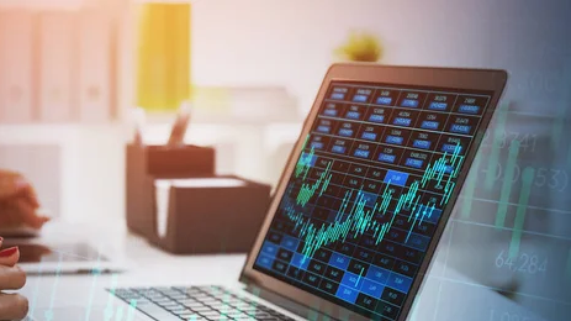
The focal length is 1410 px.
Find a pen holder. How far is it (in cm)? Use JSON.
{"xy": [154, 169], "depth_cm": 142.7}
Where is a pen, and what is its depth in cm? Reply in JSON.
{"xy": [180, 125], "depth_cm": 146.2}
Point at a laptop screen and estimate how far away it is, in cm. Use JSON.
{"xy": [371, 193], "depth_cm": 106.0}
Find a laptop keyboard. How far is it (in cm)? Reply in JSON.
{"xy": [223, 319], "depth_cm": 104.2}
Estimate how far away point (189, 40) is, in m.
1.805
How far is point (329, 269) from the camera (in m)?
1.071
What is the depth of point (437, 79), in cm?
105.6
